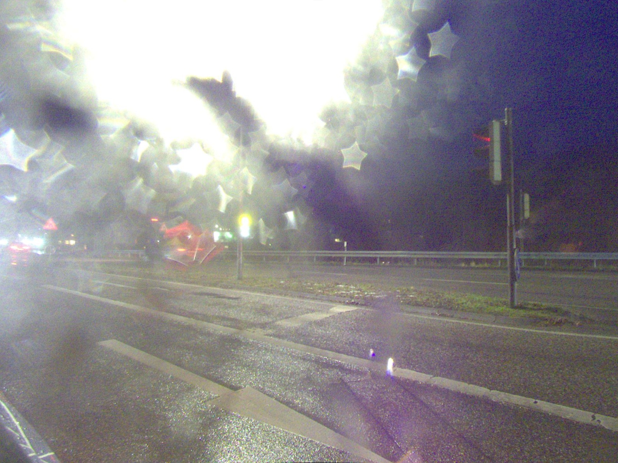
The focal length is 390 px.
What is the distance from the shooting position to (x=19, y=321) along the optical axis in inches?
281

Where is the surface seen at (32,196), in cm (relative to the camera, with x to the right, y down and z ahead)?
(-1802, -221, 2566)

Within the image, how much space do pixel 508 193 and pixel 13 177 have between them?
28.8 meters

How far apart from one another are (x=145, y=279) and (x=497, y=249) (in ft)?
58.2

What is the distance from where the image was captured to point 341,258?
25.4 metres

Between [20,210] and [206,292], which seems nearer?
[206,292]

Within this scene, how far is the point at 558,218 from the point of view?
23.7 metres

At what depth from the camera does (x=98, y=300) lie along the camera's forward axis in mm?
9342

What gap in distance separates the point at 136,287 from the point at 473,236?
19.0m

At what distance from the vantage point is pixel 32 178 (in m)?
25.7

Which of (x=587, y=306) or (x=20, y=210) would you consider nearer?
(x=587, y=306)

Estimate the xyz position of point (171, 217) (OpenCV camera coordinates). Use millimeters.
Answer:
(-11621, -1138, 33085)

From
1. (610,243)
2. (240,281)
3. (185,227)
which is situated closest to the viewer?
(240,281)

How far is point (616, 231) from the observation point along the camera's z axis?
24.0 meters

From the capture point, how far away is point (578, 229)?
22435mm

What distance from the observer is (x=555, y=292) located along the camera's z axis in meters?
9.34

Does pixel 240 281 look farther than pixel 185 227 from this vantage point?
No

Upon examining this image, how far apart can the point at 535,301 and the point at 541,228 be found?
721 inches

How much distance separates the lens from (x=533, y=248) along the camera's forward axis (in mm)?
20001

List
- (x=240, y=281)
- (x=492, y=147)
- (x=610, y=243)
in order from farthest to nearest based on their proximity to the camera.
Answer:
(x=610, y=243) > (x=240, y=281) > (x=492, y=147)

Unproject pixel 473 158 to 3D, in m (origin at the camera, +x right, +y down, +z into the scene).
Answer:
(3.20, -1.37, 7.38)

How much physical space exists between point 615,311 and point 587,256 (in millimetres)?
12581

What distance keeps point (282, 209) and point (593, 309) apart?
3983cm
